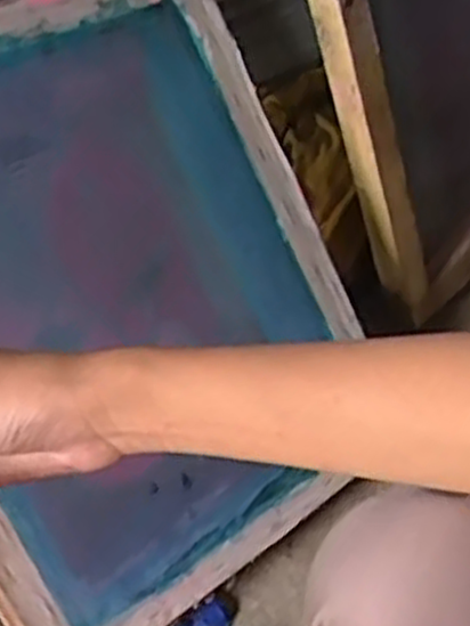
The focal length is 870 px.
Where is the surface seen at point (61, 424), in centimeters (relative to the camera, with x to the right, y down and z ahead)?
(-6.4, 4.1, 33.4)

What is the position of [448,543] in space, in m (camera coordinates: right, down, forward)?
(0.080, 0.086, 0.325)

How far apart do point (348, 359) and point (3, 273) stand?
374mm

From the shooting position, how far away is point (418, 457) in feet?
1.051

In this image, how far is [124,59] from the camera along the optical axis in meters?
0.685

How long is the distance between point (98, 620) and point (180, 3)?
481 mm

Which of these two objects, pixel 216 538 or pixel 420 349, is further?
pixel 216 538

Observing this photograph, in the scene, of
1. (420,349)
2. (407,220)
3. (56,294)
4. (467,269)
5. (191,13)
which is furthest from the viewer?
(467,269)

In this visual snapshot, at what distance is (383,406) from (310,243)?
44.2cm

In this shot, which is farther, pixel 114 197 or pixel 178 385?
pixel 114 197

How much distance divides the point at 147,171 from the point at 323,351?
39.7 centimetres

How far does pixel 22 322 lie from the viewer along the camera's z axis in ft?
2.078

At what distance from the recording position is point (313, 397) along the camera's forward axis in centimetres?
32.2

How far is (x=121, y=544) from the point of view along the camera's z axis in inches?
26.38

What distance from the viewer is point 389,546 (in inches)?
12.86

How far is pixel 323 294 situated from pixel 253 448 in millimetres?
425

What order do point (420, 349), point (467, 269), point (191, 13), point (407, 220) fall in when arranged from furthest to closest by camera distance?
point (467, 269) > point (407, 220) > point (191, 13) > point (420, 349)

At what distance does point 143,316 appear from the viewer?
66.1 cm

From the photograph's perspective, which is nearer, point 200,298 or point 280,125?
point 200,298

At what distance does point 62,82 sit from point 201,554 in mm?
378

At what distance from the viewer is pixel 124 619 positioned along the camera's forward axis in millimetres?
667

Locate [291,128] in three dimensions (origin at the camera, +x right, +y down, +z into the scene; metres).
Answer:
(0.056, -0.183, 0.851)

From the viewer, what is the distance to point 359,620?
31.5 cm
